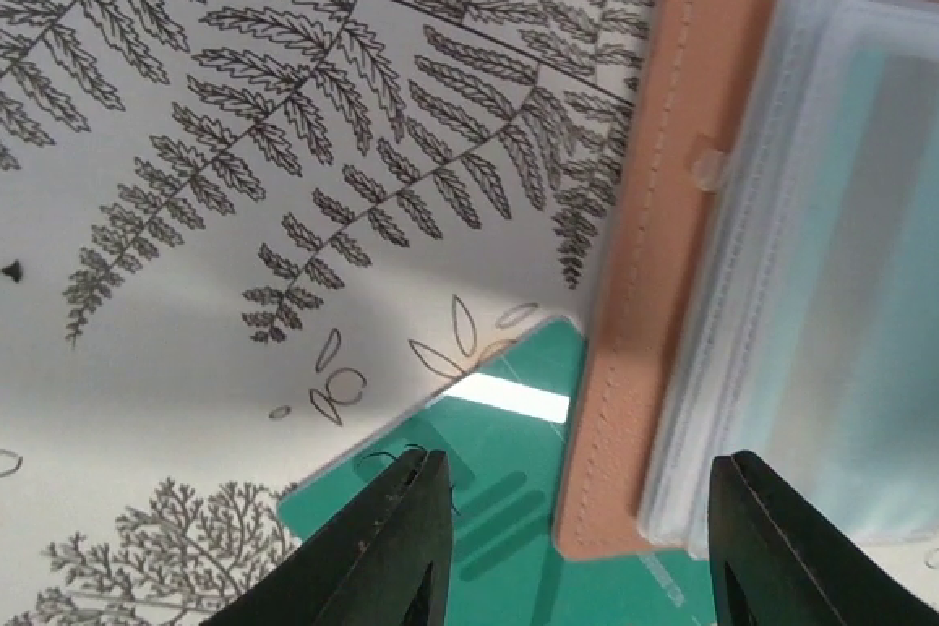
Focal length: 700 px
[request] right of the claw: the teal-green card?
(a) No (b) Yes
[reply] (a) No
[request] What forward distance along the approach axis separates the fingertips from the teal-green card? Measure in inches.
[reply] 0.7 inches
